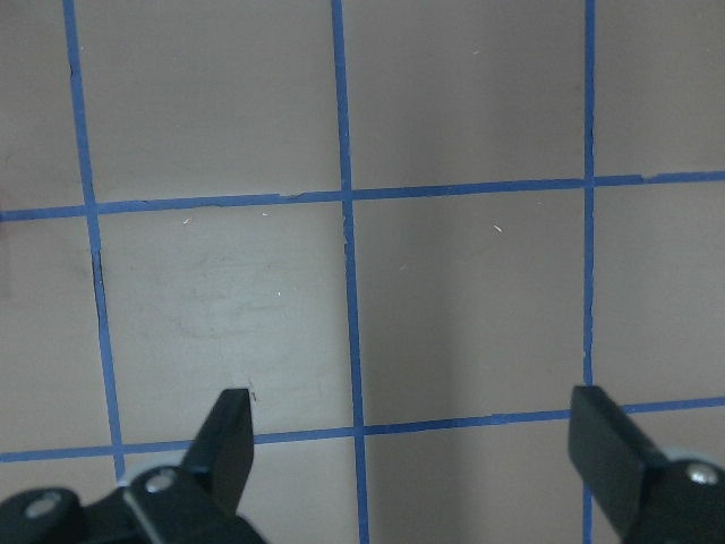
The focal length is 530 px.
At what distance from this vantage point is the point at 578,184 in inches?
20.48

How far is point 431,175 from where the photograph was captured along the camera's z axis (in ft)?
1.67

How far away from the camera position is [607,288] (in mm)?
536

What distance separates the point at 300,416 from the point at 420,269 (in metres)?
0.19

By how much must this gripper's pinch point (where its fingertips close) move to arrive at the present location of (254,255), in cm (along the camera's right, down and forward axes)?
(-12.4, -5.2, 34.8)

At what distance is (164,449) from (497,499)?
34.5 cm

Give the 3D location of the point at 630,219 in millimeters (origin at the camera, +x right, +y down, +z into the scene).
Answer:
(258, -51, 529)

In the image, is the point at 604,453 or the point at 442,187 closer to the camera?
the point at 604,453

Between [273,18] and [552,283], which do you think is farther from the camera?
[552,283]

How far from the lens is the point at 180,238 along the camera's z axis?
500mm

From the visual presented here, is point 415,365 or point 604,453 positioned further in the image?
point 415,365

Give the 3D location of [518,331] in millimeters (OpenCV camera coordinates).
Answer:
(148, 62, 535)

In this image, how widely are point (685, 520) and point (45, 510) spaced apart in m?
0.11

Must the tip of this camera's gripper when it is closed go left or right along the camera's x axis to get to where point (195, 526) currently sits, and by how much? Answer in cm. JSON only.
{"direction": "left", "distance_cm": 3.9}

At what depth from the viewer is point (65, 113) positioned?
48.0cm

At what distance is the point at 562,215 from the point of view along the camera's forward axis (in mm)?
523

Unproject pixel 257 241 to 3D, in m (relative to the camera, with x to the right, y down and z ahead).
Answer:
(-0.109, -0.027, 0.506)

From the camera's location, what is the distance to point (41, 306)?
49.9cm

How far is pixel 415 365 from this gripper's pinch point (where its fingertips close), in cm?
37.8

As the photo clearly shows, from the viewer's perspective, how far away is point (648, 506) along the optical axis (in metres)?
0.09

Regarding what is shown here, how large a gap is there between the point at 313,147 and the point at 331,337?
0.18 metres

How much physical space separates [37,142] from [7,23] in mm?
105

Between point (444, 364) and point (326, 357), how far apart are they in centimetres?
11.8

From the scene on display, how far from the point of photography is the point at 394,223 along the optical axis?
513 millimetres

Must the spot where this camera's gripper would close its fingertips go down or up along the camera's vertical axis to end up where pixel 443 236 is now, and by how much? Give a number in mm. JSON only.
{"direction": "up", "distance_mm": 72}
